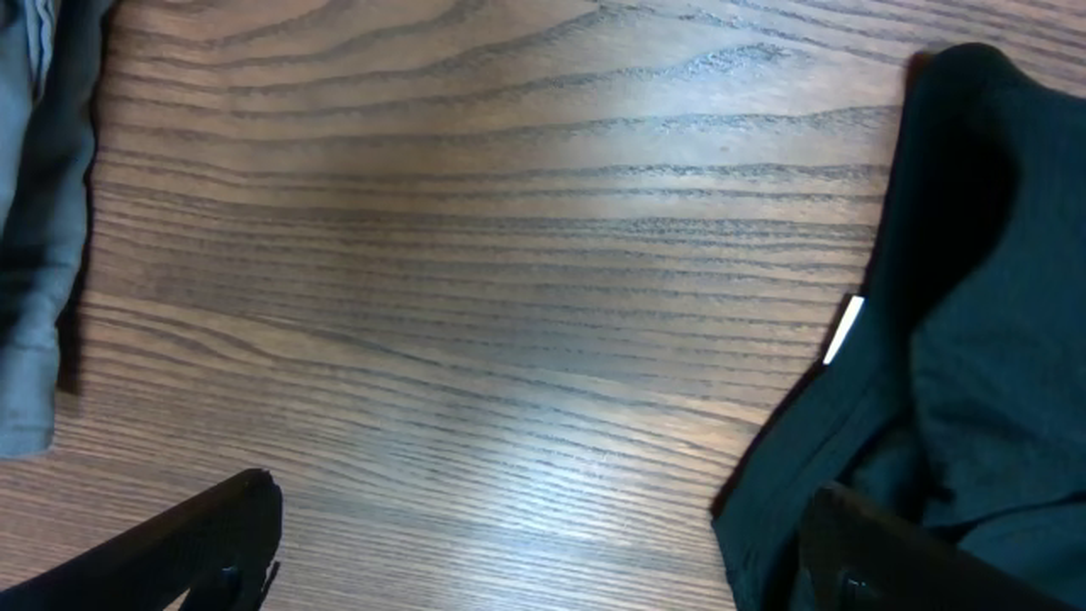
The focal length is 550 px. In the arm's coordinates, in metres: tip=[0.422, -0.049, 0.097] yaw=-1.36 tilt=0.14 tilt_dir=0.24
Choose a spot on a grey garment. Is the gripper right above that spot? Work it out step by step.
Grey garment: pixel (70, 53)
Going straight down, the gripper lands at: (544, 312)
Error right in the picture ~ -0.138 m
Error up in the picture ~ 0.082 m
Picture right, in the arm's axes = (cos(yaw), sin(yaw)) = (cos(-1.36), sin(-1.36)) = (0.209, -0.978)
Picture up, in the arm's axes = (-sin(yaw), cos(yaw)) = (0.978, 0.209)
Move = error right * picture right + error up * picture up = -0.138 * (0.209, -0.978) + 0.082 * (0.978, 0.209) = (0.051, 0.152) m
Goal = tip + move = (0.422, -0.049) + (0.051, 0.152) = (0.473, 0.103) m
Length of the move = sqrt(0.051**2 + 0.152**2) = 0.160 m
Lined up (within 0.02 m)? 0.160 >= 0.02, so no
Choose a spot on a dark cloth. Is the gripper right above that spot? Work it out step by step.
Dark cloth: pixel (937, 421)
Going straight down, the gripper lands at: (544, 312)
Error right in the picture ~ 0.143 m
Error up in the picture ~ -0.038 m
Picture right, in the arm's axes = (cos(yaw), sin(yaw)) = (cos(-1.36), sin(-1.36)) = (0.209, -0.978)
Picture up, in the arm's axes = (-sin(yaw), cos(yaw)) = (0.978, 0.209)
Move = error right * picture right + error up * picture up = 0.143 * (0.209, -0.978) + (-0.038) * (0.978, 0.209) = (-0.007, -0.148) m
Goal = tip + move = (0.422, -0.049) + (-0.007, -0.148) = (0.415, -0.197) m
Length of the move = sqrt((-0.007)**2 + (-0.148)**2) = 0.148 m
Lined up (within 0.02 m)? 0.148 >= 0.02, so no
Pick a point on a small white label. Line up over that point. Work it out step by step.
Small white label: pixel (854, 306)
Going straight down, the gripper lands at: (544, 312)
Error right in the picture ~ 0.108 m
Error up in the picture ~ 0.004 m
Picture right, in the arm's axes = (cos(yaw), sin(yaw)) = (cos(-1.36), sin(-1.36)) = (0.209, -0.978)
Picture up, in the arm's axes = (-sin(yaw), cos(yaw)) = (0.978, 0.209)
Move = error right * picture right + error up * picture up = 0.108 * (0.209, -0.978) + 0.004 * (0.978, 0.209) = (0.026, -0.105) m
Goal = tip + move = (0.422, -0.049) + (0.026, -0.105) = (0.448, -0.154) m
Length of the move = sqrt(0.026**2 + (-0.105)**2) = 0.108 m
Lined up before the move (within 0.02 m)? 0.108 >= 0.02, so no
